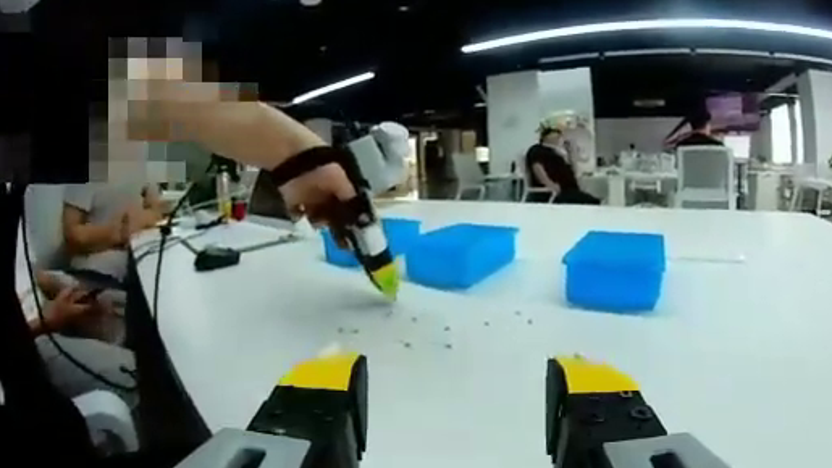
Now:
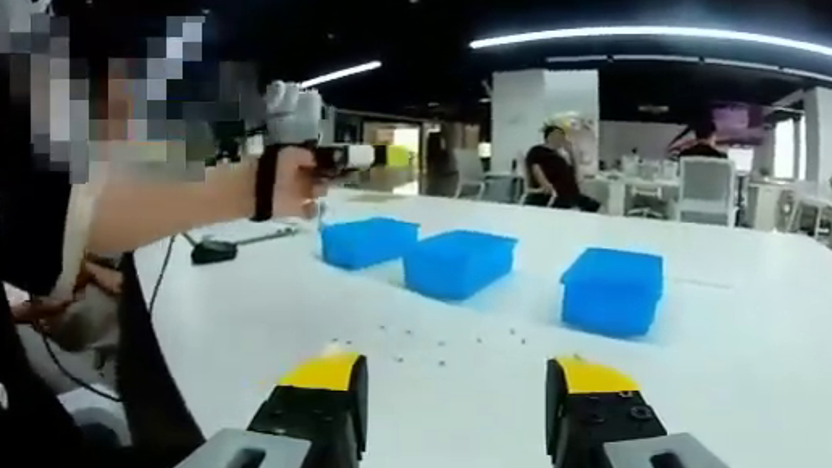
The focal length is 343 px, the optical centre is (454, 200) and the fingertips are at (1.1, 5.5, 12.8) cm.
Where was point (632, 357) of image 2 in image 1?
[640, 332]
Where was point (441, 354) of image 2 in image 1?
[448, 338]
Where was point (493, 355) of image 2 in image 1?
[499, 337]
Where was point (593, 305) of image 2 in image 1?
[597, 285]
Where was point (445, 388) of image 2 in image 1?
[449, 373]
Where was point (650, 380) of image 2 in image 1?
[652, 370]
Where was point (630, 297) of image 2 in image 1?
[634, 276]
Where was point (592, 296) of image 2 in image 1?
[595, 275]
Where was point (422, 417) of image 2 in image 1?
[430, 398]
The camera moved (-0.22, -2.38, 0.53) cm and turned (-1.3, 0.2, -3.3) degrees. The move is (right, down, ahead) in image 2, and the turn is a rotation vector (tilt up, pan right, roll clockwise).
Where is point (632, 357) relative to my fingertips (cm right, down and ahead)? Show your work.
In image 1: (640, 332)
Lens distortion: too large to triangulate
Depth: about 28.7 cm
Right of the camera: about 18.1 cm
Down from the camera: about 15.9 cm
Offset = (right, down, depth) - fingertips = (18.1, 15.9, 28.7) - (1.1, 5.5, 12.8) = (17.0, 10.4, 15.9) cm
Between the fingers? no
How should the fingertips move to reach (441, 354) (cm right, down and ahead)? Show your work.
In image 1: (448, 338)
Lens distortion: too large to triangulate
Depth: about 30.9 cm
Right of the camera: about -1.2 cm
Down from the camera: about 14.9 cm
Offset = (right, down, depth) - fingertips = (-1.2, 14.9, 30.9) - (1.1, 5.5, 12.8) = (-2.3, 9.4, 18.1) cm
Between the fingers? no
